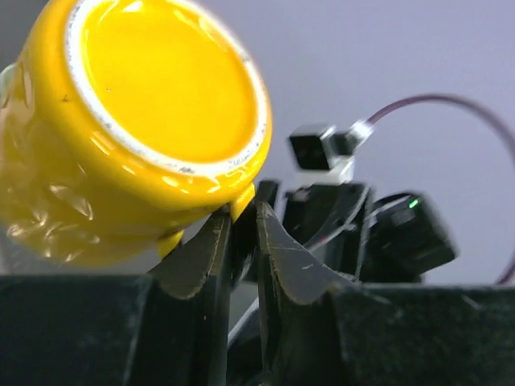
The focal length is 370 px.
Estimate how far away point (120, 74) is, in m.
0.109
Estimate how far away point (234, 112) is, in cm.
12.5
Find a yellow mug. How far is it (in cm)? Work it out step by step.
Position in the image: (132, 127)
Opposite edges: (9, 82), (252, 180)
Span in pixels = sqrt((252 - 9)^2 + (180 - 82)^2) = 262 px
Real span ≈ 7.7 cm
Depth = focal length * real span / span in pixels = 370 * 7.7 / 262 = 10.9 cm
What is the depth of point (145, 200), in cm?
10.3
